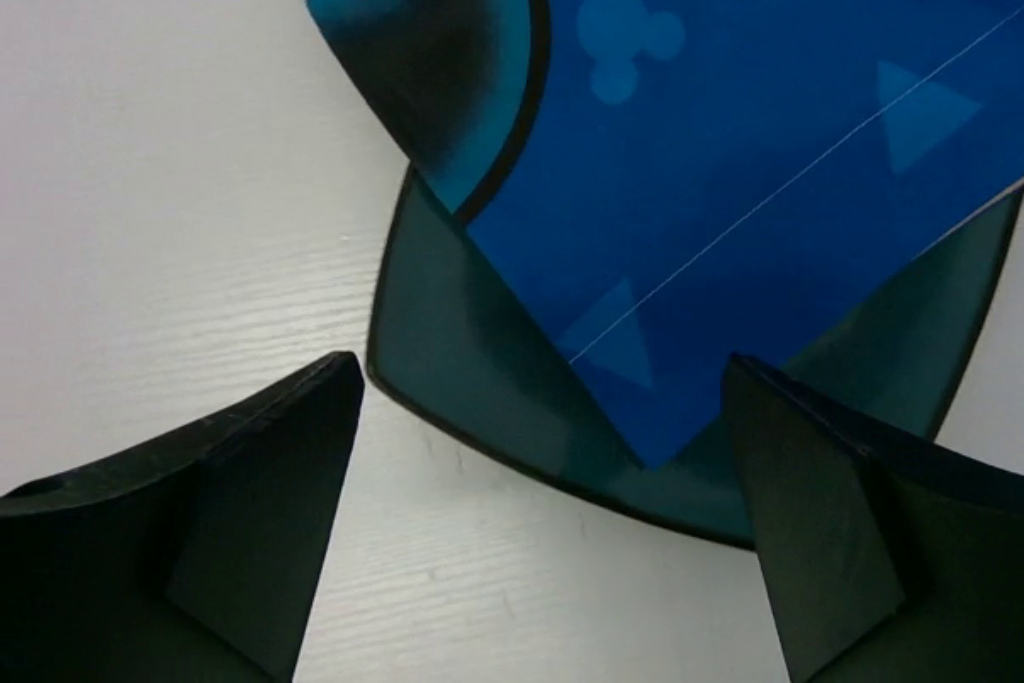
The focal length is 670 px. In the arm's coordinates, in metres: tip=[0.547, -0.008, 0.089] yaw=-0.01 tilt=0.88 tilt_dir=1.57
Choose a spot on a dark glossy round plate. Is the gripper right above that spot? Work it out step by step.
Dark glossy round plate: pixel (493, 361)
Going straight down, the gripper lands at: (543, 343)
Offset right in the picture ≈ -0.017 m
Offset up in the picture ≈ -0.006 m
Picture right, in the arm's axes = (cos(yaw), sin(yaw)) = (cos(-0.01), sin(-0.01)) = (1.000, -0.010)
Picture up, in the arm's axes = (-sin(yaw), cos(yaw)) = (0.010, 1.000)
Move = offset right * picture right + offset up * picture up = -0.017 * (1.000, -0.010) + (-0.006) * (0.010, 1.000) = (-0.017, -0.006) m
Goal = tip + move = (0.547, -0.008) + (-0.017, -0.006) = (0.530, -0.014) m
Length of the move = sqrt((-0.017)^2 + (-0.006)^2) = 0.018 m
Lined up (within 0.02 m)? 0.018 < 0.02, so yes
